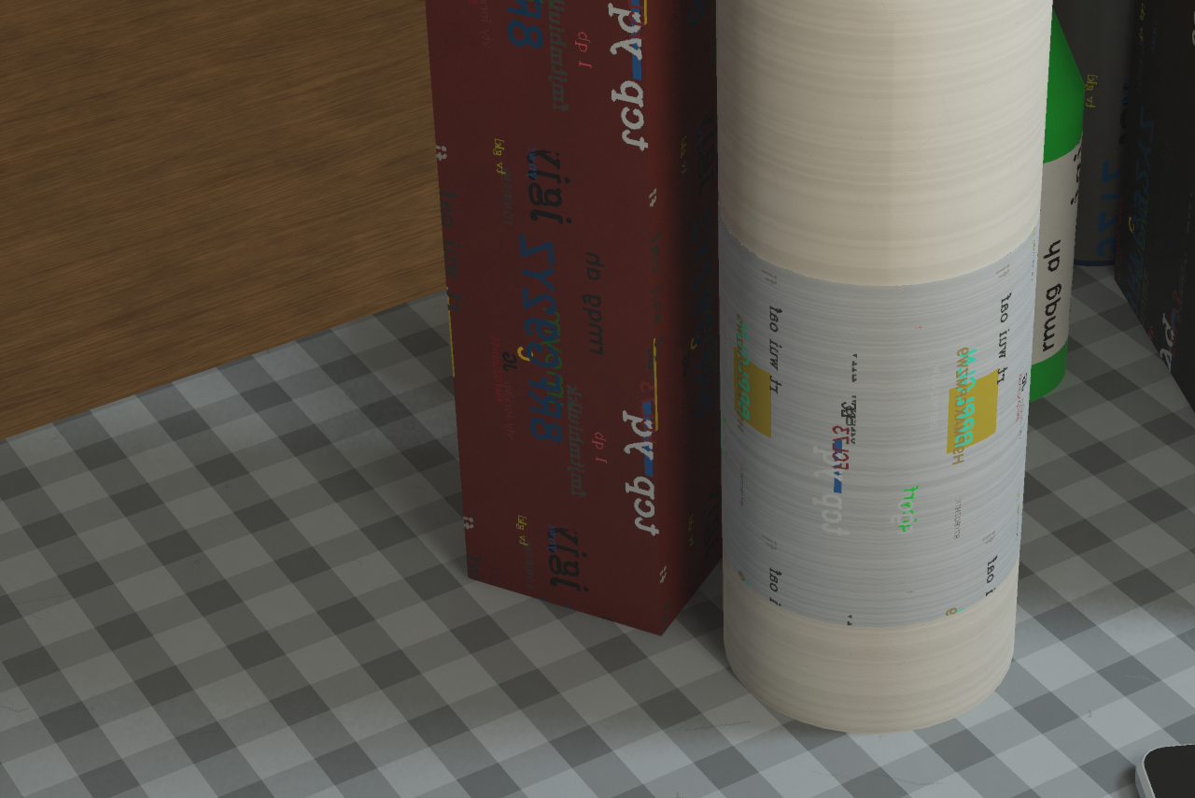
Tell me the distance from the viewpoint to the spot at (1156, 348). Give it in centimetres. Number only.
101.9
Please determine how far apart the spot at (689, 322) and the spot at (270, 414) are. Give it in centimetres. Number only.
20.4
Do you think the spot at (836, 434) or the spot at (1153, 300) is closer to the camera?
spot at (836, 434)
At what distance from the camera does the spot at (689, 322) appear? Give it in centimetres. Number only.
86.0
